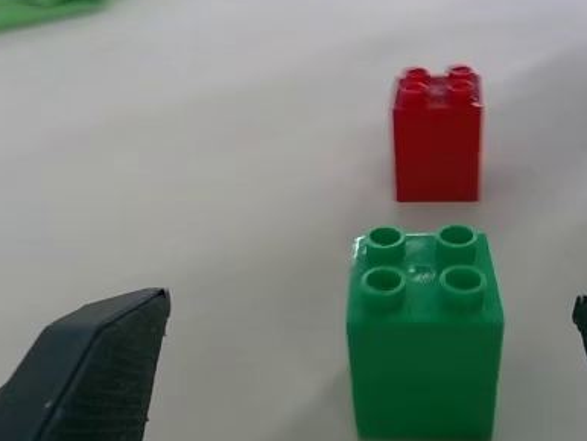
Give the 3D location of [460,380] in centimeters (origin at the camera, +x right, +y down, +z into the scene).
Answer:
(3.6, 3.5, 12.6)

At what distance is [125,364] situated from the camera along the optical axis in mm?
81

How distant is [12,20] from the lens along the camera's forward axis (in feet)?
1.749

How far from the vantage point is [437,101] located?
0.719 ft

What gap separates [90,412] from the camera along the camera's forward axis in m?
0.069

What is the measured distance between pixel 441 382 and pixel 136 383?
2.76 inches

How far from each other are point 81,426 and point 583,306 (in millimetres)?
79

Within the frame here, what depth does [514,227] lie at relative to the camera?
21.4 centimetres

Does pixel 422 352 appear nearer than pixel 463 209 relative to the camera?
Yes

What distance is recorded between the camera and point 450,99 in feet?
0.708

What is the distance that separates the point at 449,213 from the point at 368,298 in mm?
113

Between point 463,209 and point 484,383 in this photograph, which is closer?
point 484,383

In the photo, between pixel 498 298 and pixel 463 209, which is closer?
pixel 498 298

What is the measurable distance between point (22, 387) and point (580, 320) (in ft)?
0.279

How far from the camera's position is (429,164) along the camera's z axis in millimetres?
225

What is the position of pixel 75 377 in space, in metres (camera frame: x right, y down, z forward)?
(-0.024, 0.018, 0.067)

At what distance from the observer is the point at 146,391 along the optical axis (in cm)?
9.0

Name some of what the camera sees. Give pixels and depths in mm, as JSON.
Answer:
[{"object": "green cube", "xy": [425, 333], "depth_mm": 121}, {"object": "red cube", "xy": [437, 134], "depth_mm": 218}]
